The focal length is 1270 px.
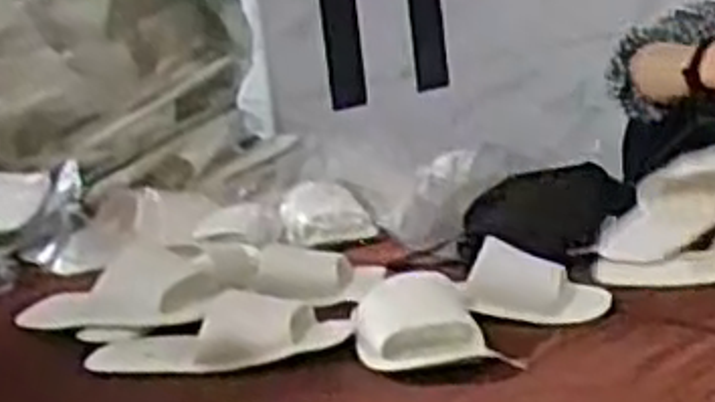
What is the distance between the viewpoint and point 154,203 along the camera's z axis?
4.620 feet

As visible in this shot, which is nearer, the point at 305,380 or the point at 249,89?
the point at 305,380

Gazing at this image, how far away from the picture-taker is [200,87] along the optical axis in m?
1.55

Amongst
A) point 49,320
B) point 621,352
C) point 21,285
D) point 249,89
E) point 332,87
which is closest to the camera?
point 621,352

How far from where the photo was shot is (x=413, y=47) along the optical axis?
2736 mm

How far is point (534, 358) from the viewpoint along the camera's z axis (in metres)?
0.96

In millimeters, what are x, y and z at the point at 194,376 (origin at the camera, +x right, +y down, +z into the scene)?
(-132, 142, 1030)

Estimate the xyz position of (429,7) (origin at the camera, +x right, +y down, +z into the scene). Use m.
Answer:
(0.155, -0.419, 2.756)

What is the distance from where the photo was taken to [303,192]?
1441mm

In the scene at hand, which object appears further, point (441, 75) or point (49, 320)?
point (441, 75)

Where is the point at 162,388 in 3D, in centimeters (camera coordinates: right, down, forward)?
(-15.7, 15.1, 102.4)

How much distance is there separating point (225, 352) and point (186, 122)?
1.874 ft

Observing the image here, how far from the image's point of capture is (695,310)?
1.04 m

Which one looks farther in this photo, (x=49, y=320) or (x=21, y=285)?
(x=21, y=285)

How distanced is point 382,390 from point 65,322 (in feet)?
1.03

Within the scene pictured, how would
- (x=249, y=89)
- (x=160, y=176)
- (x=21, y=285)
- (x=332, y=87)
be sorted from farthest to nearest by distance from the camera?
(x=332, y=87), (x=249, y=89), (x=160, y=176), (x=21, y=285)

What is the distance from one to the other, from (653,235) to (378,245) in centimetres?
31.0

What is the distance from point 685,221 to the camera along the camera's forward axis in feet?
3.91

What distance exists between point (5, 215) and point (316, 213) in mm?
329

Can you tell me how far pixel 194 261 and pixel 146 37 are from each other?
0.56 meters

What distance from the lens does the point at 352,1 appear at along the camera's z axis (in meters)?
2.60

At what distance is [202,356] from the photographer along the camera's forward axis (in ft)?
3.31

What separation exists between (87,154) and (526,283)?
0.59 meters
